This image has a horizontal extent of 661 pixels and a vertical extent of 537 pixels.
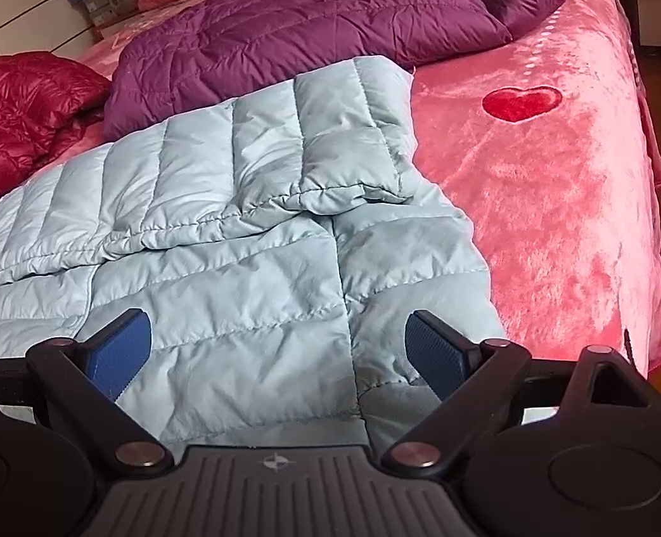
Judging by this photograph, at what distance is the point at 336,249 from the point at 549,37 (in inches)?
12.91

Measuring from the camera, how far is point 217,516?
0.049 metres

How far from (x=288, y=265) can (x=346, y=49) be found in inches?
9.97

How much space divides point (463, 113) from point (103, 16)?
2.611 metres

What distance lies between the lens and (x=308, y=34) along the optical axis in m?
0.389

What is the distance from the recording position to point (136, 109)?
420mm

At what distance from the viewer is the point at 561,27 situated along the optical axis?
1.270 ft

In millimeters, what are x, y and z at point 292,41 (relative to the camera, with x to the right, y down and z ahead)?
(-32, -204, 391)

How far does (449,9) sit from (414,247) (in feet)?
0.936

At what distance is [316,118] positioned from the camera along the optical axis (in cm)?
30.1

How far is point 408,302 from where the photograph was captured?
187 millimetres

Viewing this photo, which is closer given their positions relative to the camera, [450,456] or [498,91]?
[450,456]

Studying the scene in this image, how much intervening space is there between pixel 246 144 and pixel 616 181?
24.2 cm

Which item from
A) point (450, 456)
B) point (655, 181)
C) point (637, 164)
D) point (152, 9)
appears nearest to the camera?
point (450, 456)

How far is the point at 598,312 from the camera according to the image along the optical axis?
0.627 ft

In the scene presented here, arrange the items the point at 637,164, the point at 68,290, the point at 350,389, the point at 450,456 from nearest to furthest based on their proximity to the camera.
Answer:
the point at 450,456 → the point at 350,389 → the point at 68,290 → the point at 637,164

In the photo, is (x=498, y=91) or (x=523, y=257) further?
(x=498, y=91)

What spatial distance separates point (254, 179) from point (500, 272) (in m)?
0.141

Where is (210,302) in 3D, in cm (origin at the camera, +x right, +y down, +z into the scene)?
(-5.5, 1.6, 21.4)

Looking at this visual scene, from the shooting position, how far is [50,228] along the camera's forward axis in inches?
11.00

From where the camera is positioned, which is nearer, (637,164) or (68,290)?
(68,290)

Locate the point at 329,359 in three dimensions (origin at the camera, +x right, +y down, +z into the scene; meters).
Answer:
(0.000, 0.035, 0.183)

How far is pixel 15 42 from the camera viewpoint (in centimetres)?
197.5
